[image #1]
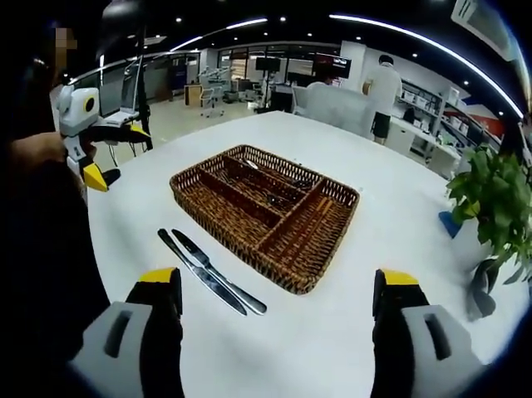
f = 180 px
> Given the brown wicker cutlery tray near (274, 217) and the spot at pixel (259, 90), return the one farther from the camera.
the spot at pixel (259, 90)
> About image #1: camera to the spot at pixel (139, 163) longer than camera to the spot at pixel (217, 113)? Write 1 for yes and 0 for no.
0
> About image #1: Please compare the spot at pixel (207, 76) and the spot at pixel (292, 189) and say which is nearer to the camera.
the spot at pixel (292, 189)
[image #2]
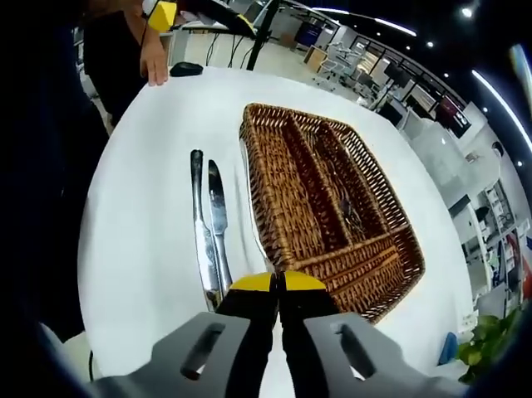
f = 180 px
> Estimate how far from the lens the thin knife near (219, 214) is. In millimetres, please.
206mm
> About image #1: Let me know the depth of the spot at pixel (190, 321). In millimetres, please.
175mm
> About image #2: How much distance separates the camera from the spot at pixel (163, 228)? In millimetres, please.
170mm
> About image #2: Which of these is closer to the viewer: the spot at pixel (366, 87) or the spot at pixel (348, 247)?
the spot at pixel (348, 247)
